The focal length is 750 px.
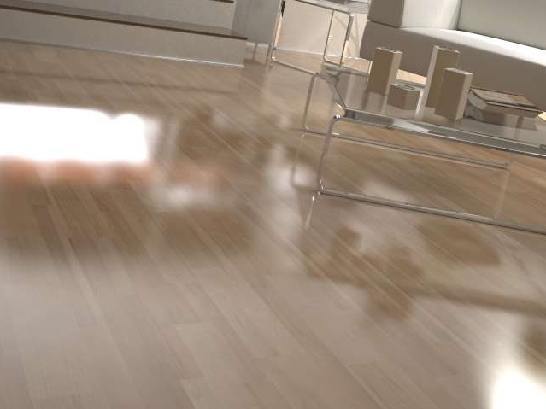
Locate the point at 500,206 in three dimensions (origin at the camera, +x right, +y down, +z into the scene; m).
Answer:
(0.69, 0.00, 2.31)

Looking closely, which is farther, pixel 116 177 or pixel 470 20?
pixel 470 20

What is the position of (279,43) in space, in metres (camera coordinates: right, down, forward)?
(0.04, -1.01, 4.63)

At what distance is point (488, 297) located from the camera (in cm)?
165

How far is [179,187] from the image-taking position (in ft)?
6.25

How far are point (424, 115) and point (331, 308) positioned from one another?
2.78 feet

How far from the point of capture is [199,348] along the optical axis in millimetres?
1241

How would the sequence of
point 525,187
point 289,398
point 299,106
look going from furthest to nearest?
point 299,106
point 525,187
point 289,398

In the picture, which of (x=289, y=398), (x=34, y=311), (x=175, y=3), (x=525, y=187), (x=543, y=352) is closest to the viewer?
(x=289, y=398)

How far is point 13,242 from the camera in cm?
145

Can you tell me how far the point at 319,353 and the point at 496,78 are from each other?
217 centimetres

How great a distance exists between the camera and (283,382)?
1.20m

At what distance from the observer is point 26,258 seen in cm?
140

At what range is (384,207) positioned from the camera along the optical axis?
208 centimetres

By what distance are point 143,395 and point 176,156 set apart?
1.11 meters

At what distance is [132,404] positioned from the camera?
1.08 meters

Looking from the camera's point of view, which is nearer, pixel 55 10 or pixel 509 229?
pixel 509 229

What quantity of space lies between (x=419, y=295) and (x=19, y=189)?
89 cm

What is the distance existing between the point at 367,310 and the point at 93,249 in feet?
1.76

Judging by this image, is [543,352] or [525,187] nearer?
[543,352]

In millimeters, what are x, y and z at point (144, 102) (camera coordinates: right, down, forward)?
(-457, -362, 2656)

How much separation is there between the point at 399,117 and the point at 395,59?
34 cm

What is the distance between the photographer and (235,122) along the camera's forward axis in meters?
2.64
